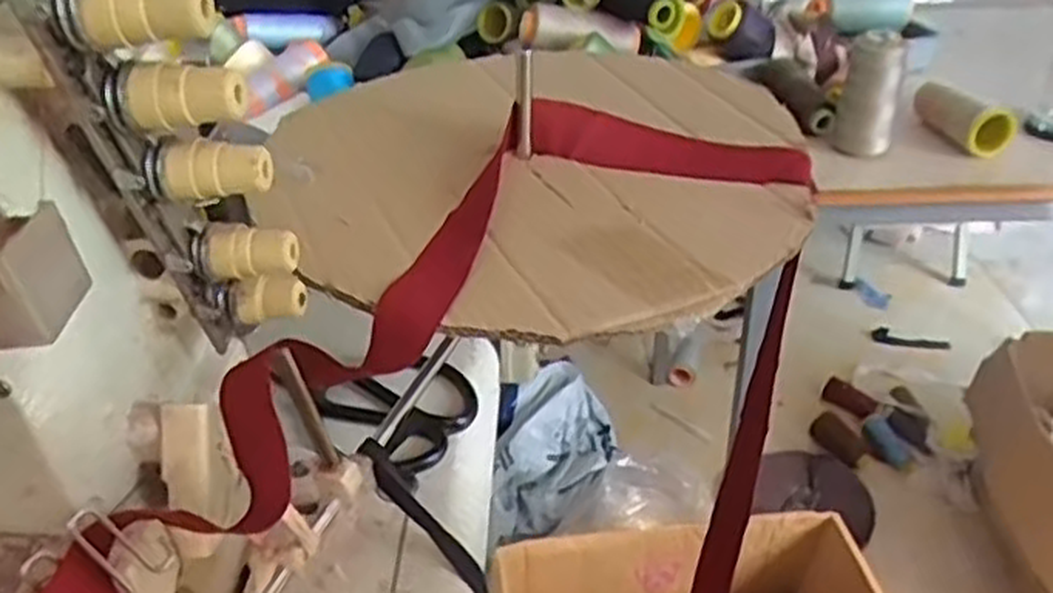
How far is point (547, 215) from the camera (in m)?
0.522
